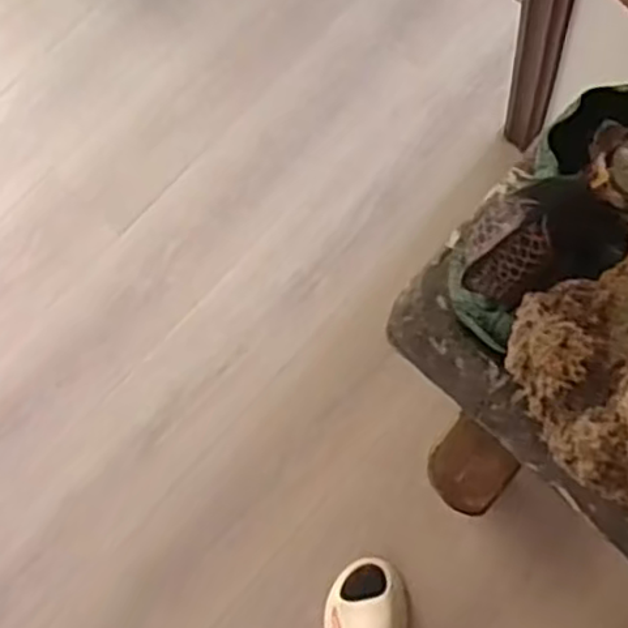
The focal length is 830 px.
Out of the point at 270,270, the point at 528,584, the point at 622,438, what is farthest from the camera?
the point at 270,270

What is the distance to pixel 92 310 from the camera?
4.662ft

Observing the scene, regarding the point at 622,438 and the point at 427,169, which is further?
the point at 427,169

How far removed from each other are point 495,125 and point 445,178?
0.127 meters

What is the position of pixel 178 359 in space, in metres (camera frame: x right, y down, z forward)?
(-0.220, 0.072, 1.408)

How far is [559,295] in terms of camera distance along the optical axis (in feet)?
1.873

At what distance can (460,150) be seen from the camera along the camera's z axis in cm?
141.5

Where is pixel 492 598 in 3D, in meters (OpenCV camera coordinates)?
(0.272, 0.427, 1.292)

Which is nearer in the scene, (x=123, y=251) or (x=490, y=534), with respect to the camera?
(x=490, y=534)

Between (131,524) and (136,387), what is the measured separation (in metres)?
0.210

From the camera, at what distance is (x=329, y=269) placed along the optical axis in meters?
1.423

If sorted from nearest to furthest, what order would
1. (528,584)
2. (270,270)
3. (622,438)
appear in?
(622,438), (528,584), (270,270)

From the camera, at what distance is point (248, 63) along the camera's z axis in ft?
4.928

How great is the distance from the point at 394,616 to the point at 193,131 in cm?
86.5

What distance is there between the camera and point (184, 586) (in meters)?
1.351

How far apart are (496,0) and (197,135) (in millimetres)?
603

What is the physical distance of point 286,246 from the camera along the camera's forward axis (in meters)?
1.436

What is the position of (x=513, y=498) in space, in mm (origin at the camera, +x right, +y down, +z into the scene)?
(307, 280, 1288)

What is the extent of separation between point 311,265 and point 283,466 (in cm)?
33.2

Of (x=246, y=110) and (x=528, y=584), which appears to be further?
(x=246, y=110)

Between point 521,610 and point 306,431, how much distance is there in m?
0.423

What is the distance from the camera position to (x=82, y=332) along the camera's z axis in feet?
4.640

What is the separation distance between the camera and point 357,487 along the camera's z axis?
1328 millimetres
